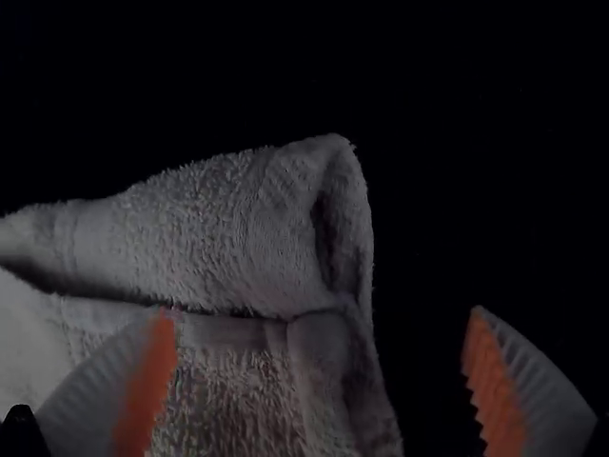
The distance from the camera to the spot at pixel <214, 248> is thirteen centimetres.
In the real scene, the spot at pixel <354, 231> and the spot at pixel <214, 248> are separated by three centimetres, point to point.
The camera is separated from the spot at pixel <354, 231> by twelve centimetres.
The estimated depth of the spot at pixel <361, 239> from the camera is twelve centimetres.
